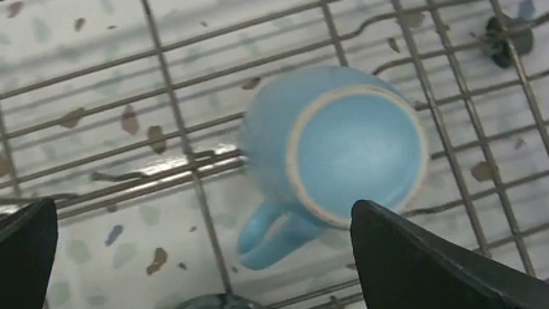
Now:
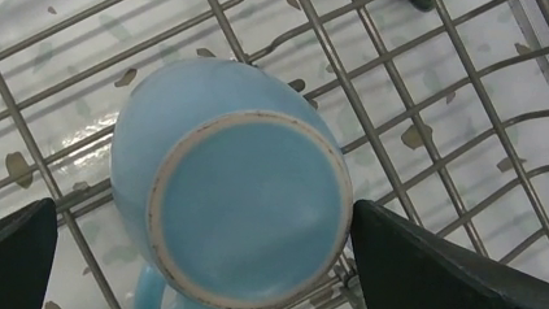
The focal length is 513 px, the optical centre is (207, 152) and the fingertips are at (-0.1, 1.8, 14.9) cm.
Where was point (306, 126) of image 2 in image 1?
[404, 103]
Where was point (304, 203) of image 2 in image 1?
[396, 153]
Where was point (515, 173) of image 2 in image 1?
out of view
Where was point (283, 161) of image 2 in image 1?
[384, 123]
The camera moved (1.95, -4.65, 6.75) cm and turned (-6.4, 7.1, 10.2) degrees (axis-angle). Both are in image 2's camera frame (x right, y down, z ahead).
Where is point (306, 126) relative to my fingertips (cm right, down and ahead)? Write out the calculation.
Same point in image 1: (404, 103)
Lens distortion: small
Corrected for the turn = (404, 103) rotated by (6.4, -7.1, -10.2) degrees = (321, 19)
Disparity in y = 19 - 126 = -107 px
Pixels from centre = 19 - 152 = -133 px
Depth = (focal length * move down - pixels from centre * move ahead) / disparity = (513 * (-4.65) - (-133) * 6.75) / (-107) = (-2385.45 - (-897.75)) / (-107) = -1487.7 / (-107) = 13.9 cm
Right of the camera = (x - centre x) * depth / focal length = (306 - 207) * 13.9 / 513 = 2.7 cm
Down from the camera = (y - centre y) * depth / focal length = (126 - 152) * 13.9 / 513 = -0.7 cm
Offset = (right, down, depth) - fingertips = (2.7, -0.7, 13.9) - (-0.1, 1.8, 14.9) = (2.8, -2.5, -1.0) cm
If I closed now, would that point be between the fingertips? no
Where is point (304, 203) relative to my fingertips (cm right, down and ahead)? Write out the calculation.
Same point in image 1: (396, 153)
Lens distortion: small
Corrected for the turn = (396, 153) rotated by (6.4, -7.1, -10.2) degrees = (321, 70)
Disparity in y = 70 - 203 = -133 px
Pixels from centre = 70 - 152 = -82 px
Depth = (focal length * move down - pixels from centre * move ahead) / disparity = (513 * (-4.65) - (-82) * 6.75) / (-133) = (-2385.45 - (-553.5)) / (-133) = -1831.95 / (-133) = 13.8 cm
Right of the camera = (x - centre x) * depth / focal length = (304 - 207) * 13.8 / 513 = 2.6 cm
Down from the camera = (y - centre y) * depth / focal length = (203 - 152) * 13.8 / 513 = 1.4 cm
Offset = (right, down, depth) - fingertips = (2.6, 1.4, 13.8) - (-0.1, 1.8, 14.9) = (2.7, -0.4, -1.1) cm
If I closed now, would that point be between the fingertips? maybe
